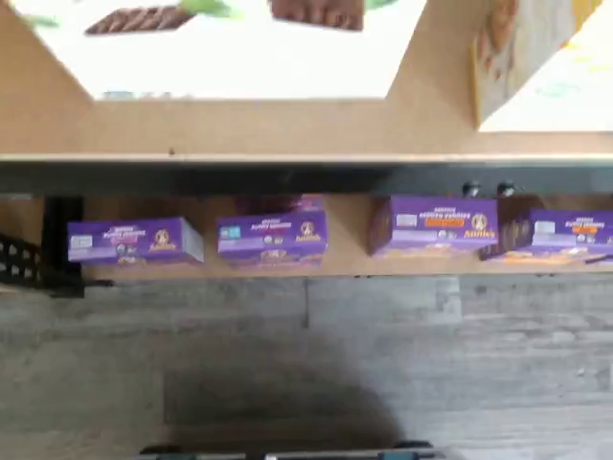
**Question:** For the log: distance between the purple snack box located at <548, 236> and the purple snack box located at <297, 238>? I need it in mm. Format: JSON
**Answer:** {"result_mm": 323}

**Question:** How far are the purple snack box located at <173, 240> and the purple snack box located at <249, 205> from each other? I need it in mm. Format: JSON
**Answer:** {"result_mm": 182}

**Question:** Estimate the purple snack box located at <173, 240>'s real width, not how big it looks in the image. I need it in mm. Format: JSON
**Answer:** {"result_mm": 54}

